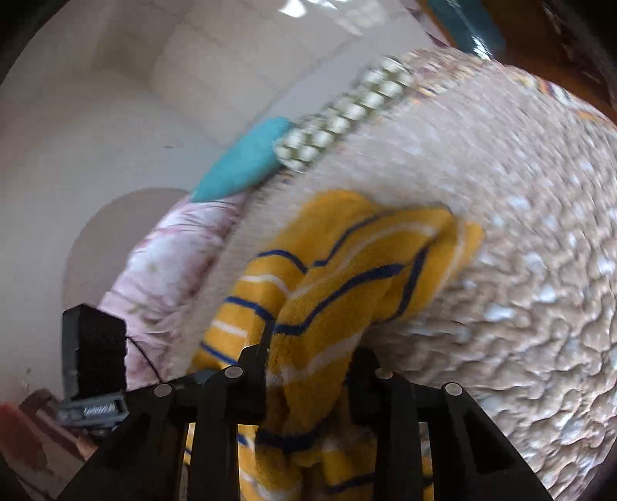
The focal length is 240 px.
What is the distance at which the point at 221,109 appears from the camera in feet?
5.819

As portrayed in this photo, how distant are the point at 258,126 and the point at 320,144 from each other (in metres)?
0.227

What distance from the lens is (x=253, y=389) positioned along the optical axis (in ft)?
0.241

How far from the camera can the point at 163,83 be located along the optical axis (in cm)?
152.1

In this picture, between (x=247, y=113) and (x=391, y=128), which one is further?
(x=247, y=113)

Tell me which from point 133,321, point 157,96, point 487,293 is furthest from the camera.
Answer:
point 157,96

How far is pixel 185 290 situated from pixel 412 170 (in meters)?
0.689

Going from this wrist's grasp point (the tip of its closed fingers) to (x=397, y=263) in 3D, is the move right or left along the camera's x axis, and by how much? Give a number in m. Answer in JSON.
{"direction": "right", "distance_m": 0.058}

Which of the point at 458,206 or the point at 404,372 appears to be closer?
the point at 404,372

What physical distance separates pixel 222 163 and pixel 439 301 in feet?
2.379

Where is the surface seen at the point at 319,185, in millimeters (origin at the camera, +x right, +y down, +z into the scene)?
(33, -146, 436)

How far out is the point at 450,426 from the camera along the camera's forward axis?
0.047 meters

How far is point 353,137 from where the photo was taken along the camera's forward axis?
48.0cm

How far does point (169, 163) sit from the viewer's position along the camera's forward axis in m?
1.638

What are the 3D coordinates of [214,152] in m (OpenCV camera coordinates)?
(-0.869, -1.084, 2.058)

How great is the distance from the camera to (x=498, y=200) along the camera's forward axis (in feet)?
0.475

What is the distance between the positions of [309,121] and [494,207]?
0.517 m

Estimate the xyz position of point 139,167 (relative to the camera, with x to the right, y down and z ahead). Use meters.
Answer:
(-1.251, -0.729, 1.403)

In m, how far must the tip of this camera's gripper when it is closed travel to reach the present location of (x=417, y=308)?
0.075

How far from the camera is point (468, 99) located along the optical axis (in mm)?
244

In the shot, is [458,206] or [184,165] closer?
[458,206]

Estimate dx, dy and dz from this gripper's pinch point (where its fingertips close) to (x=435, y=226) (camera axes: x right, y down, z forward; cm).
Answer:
(9.3, -6.1, 1.8)

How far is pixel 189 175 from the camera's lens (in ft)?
5.799

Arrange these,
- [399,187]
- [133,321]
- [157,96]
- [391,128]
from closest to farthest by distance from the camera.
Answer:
1. [399,187]
2. [391,128]
3. [133,321]
4. [157,96]

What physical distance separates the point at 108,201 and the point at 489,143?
1811 millimetres

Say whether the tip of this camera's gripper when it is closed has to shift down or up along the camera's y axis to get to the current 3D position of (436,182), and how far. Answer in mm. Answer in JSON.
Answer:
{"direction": "up", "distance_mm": 121}

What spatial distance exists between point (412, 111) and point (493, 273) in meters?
0.382
